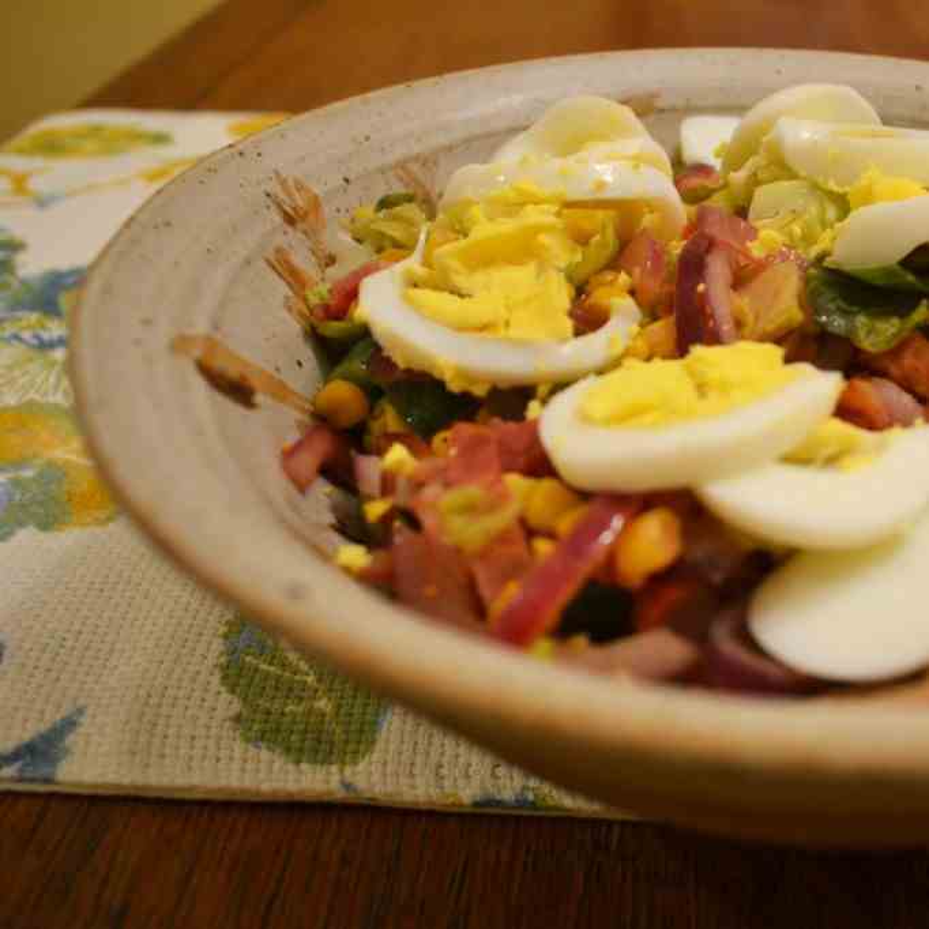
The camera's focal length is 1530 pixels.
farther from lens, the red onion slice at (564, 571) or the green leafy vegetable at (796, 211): the green leafy vegetable
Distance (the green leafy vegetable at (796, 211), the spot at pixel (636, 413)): 7.5 cm
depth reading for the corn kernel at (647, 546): 19.7 cm
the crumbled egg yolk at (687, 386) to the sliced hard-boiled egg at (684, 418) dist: 1.0 cm
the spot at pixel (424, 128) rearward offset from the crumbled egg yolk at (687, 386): 8.7 cm
